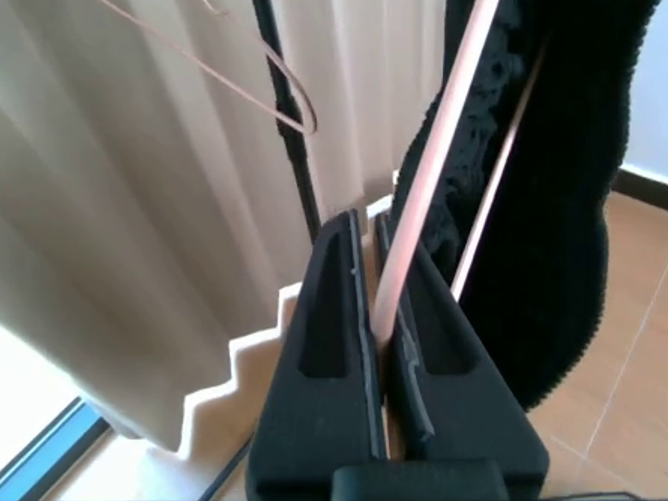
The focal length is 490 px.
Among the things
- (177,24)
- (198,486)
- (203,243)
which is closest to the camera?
(177,24)

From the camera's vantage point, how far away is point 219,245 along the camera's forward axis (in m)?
0.968

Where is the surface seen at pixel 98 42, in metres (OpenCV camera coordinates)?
(-0.294, -0.259, 0.598)

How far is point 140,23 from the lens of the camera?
0.604m

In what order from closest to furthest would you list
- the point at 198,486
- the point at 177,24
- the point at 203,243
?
the point at 177,24 → the point at 203,243 → the point at 198,486

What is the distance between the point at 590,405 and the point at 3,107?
1299mm

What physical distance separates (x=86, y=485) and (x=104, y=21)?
1098 mm

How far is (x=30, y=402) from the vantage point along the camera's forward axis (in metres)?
1.120

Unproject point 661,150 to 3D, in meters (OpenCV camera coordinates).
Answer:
(0.937, -0.286, 1.389)

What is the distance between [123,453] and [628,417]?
1.240m

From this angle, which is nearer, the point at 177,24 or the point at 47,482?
the point at 177,24

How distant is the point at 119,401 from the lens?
96.5 centimetres

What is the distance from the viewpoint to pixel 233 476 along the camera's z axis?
114.6cm

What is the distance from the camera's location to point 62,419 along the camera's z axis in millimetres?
1225

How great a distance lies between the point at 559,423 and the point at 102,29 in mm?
1210

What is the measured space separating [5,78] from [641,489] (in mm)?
1357

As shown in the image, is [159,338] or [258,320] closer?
[159,338]

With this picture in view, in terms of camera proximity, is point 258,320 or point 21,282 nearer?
point 21,282

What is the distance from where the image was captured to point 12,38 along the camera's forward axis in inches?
20.90

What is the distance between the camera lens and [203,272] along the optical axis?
96.4cm

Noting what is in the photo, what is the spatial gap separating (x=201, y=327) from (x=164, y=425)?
0.283 m

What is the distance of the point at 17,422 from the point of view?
111.8cm

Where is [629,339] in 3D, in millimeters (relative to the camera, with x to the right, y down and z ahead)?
(772, 234, 1266)
